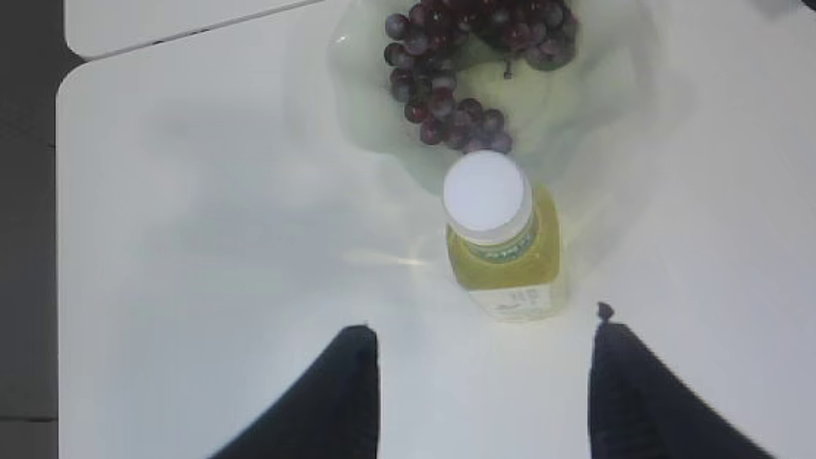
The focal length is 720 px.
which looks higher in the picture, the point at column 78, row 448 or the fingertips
The fingertips
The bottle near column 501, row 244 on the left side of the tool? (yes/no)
No
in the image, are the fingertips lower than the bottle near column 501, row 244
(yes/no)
Yes
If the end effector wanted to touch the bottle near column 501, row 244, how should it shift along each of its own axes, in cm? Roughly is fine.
Right 1 cm / down 7 cm / forward 20 cm
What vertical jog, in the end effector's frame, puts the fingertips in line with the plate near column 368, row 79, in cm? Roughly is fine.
Down 5 cm
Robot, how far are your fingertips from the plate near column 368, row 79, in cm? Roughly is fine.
45 cm
